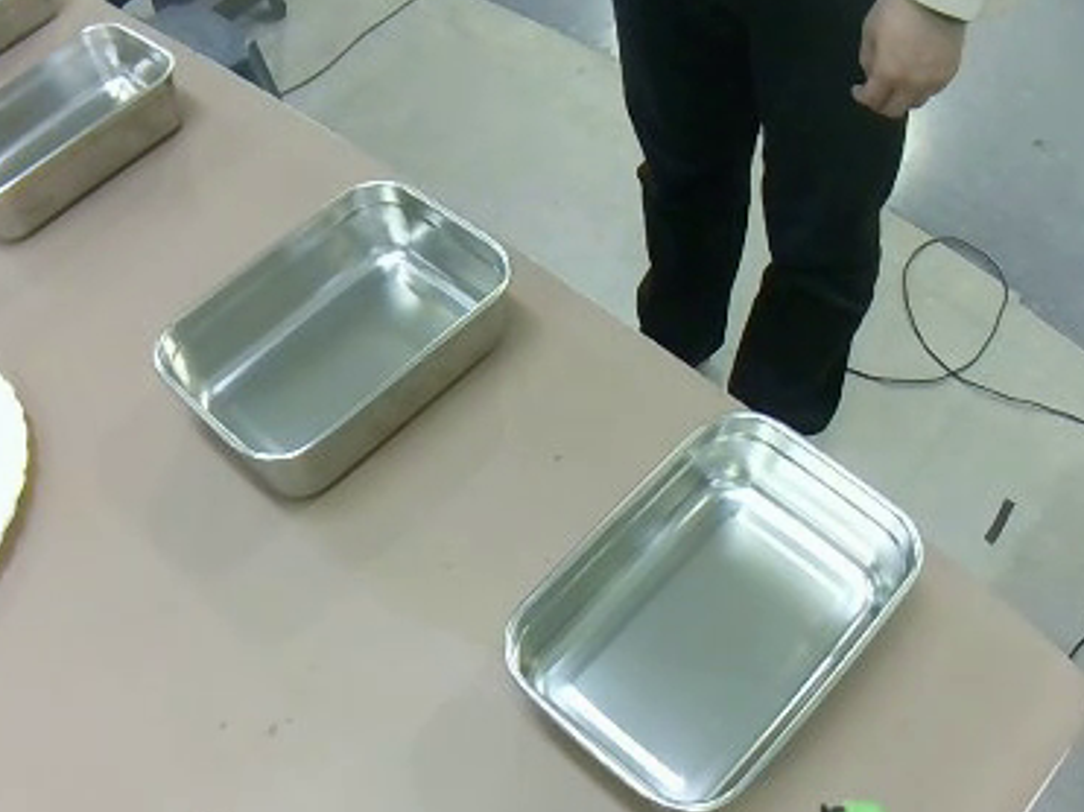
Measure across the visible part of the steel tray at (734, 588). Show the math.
Actual size ≈ 13.1 cm
Edges: (618, 509), (817, 702)
Size in the image = √((817 − 618)² + (702 − 509)²) = 277 px
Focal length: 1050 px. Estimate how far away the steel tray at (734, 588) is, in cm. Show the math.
Depth = focal length × actual size / size in the image = 1050 × 13.1 / 277 = 49.7 cm
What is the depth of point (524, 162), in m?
1.98
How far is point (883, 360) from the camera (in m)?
1.67
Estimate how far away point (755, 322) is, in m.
1.36
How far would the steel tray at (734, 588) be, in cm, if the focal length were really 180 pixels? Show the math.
Depth = focal length × actual size / size in the image = 180 × 13.1 / 277 = 8.5 cm
